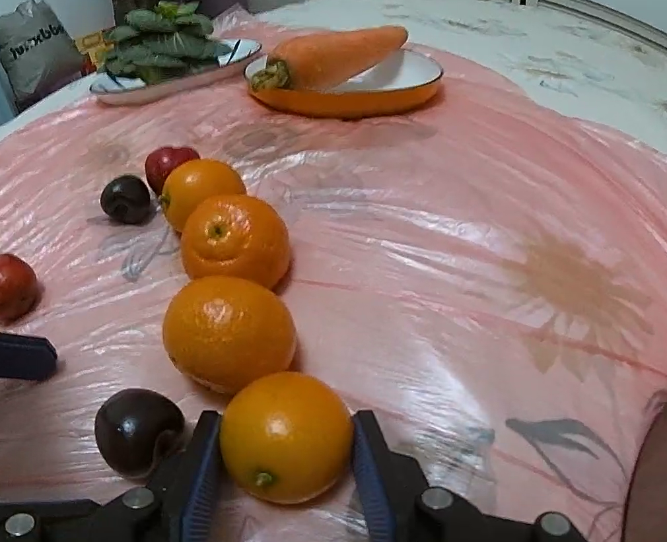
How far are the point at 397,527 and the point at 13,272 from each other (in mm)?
187

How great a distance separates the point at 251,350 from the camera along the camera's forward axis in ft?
0.377

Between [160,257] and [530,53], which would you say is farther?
[530,53]

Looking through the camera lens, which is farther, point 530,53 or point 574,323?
point 530,53

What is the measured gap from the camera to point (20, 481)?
0.310 ft

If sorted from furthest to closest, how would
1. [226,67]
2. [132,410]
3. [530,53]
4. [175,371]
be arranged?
1. [530,53]
2. [226,67]
3. [175,371]
4. [132,410]

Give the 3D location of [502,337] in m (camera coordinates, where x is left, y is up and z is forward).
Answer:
(-0.063, -0.023, 0.140)

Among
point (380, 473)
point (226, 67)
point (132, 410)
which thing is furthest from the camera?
point (226, 67)

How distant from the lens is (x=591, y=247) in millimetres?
172

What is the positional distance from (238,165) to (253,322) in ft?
0.449

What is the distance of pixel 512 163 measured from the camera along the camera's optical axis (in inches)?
8.84

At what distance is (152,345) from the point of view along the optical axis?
0.141 m

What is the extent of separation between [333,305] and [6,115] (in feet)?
5.073

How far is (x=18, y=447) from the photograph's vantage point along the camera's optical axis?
10.4cm

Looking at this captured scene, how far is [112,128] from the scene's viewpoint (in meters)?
0.276

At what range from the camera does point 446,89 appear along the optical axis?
316mm

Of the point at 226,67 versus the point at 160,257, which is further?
the point at 226,67

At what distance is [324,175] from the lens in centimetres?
21.2

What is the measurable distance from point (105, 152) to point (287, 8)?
72.3 cm

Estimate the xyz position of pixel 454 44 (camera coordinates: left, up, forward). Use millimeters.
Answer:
(-163, 295, 453)

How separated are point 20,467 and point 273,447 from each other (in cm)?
9.8

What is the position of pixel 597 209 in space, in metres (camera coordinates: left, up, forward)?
(-0.149, 0.038, 0.193)

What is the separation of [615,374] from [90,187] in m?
0.293
